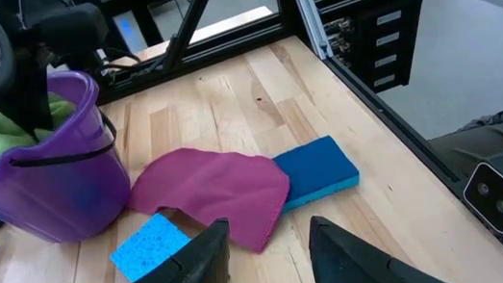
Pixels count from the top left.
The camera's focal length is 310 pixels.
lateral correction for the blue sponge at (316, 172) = right
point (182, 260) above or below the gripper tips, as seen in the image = below
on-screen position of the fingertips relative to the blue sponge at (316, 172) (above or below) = below
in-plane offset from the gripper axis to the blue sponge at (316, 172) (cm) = 6.3 right and 4.7 down
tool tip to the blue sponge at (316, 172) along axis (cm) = 19.4
